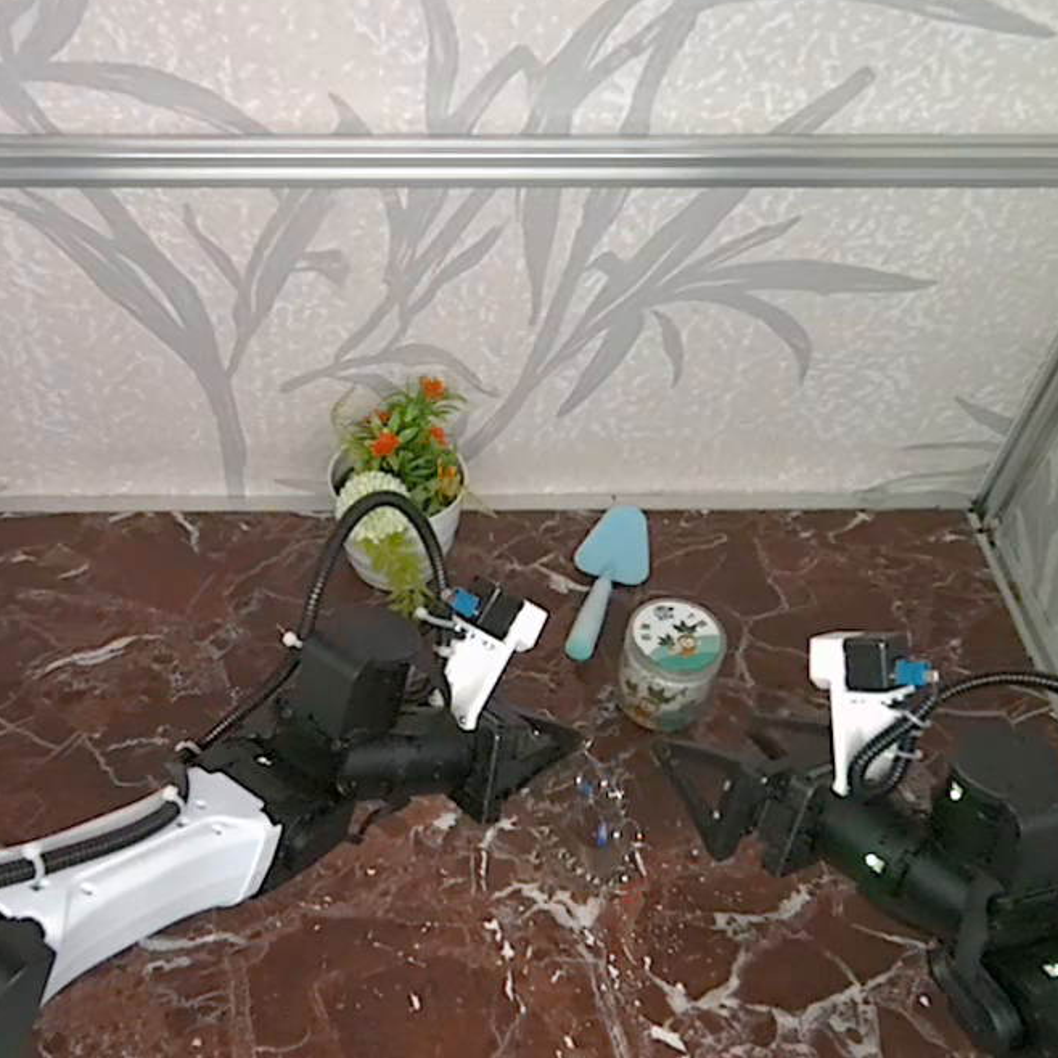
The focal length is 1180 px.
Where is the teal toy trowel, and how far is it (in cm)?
(618, 547), 119.4 cm
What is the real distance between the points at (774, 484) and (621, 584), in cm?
24.3
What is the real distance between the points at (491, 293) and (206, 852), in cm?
68.0
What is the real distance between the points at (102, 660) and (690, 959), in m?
0.587
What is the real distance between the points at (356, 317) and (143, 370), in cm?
21.8
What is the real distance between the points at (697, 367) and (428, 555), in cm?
54.1
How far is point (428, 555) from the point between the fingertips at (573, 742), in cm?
17.6
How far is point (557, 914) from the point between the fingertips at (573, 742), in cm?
19.7
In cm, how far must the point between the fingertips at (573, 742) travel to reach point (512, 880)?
20.0
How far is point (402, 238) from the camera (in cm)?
105.8
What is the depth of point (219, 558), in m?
1.207
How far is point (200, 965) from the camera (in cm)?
92.2
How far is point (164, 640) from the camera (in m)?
1.133
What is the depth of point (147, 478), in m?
1.264
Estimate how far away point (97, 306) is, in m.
1.098
